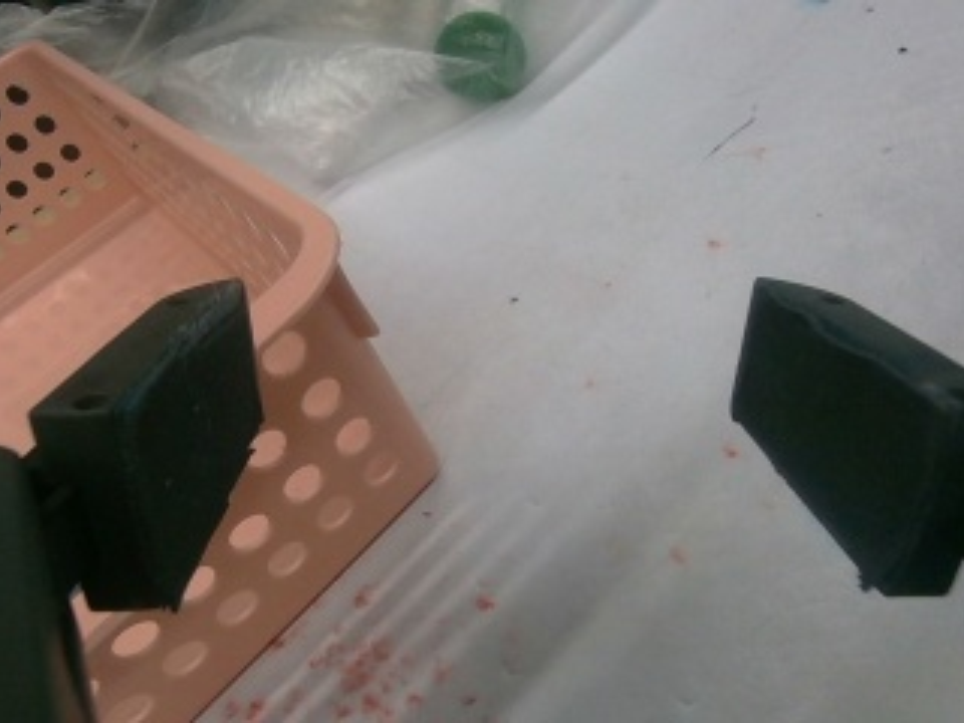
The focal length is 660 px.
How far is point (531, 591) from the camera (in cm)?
15.2
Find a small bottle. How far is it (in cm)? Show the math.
Location: (480, 37)
Endpoints: (435, 51), (525, 51)
Span in pixels = 525 - 435 = 90 px
Physical span ≈ 3.8 cm
Distance = focal length * physical span / span in pixels = 660 * 3.8 / 90 = 27.9 cm
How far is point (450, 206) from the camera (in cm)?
25.5
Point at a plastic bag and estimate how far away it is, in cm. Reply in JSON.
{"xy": [314, 82], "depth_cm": 27.9}
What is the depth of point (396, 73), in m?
0.273
